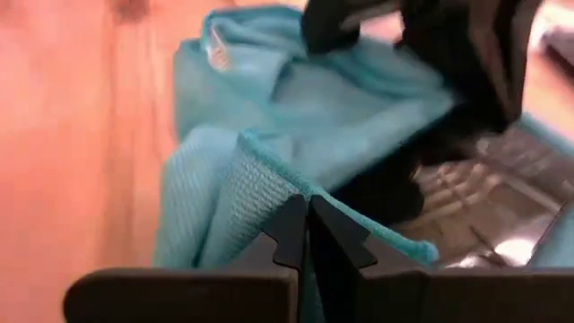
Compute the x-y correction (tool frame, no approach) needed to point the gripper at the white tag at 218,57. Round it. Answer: Left: 6 cm; up: 5 cm
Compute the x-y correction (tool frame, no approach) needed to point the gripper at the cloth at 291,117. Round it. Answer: Left: 1 cm; up: 2 cm
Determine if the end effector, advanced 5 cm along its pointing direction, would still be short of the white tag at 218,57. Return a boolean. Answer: True
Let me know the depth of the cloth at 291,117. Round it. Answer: 17 cm
